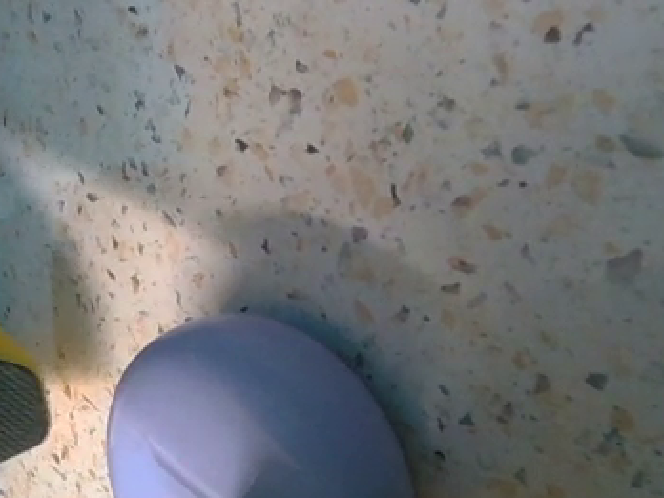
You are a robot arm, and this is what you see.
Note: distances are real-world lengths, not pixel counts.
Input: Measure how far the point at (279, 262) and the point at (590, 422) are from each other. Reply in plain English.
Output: 47 mm or so.
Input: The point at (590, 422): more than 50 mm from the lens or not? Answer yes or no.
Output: Yes.
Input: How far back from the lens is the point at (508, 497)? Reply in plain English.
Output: The depth is 90 mm.
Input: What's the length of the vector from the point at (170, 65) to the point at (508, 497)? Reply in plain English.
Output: My estimate is 78 mm.
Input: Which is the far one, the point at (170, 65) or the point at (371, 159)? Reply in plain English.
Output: That's the point at (170, 65).
